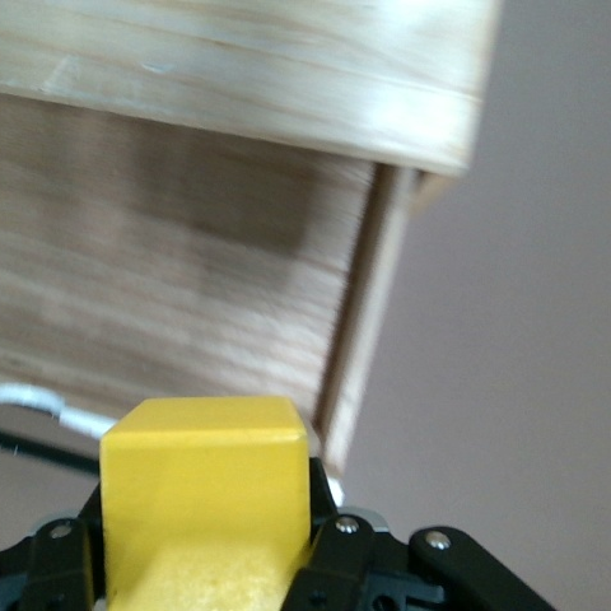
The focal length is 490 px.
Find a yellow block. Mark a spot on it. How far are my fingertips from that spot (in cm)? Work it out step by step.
Where the fingertips would meet: pixel (216, 486), depth ≈ 16.4 cm
Yellow block: pixel (204, 476), depth ≈ 11.6 cm
Forward = object depth − fingertip depth = 11.6 − 16.4 = -4.8 cm
Right of the fingertips ≈ 0.0 cm
Down from the fingertips ≈ -2.0 cm
Distance = √(forward² + right² + down²) = √((-4.8)² + 0.0² + (-2.0)²) = 5.2 cm
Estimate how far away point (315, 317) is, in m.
0.300
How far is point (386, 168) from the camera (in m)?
0.278
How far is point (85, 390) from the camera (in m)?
0.281
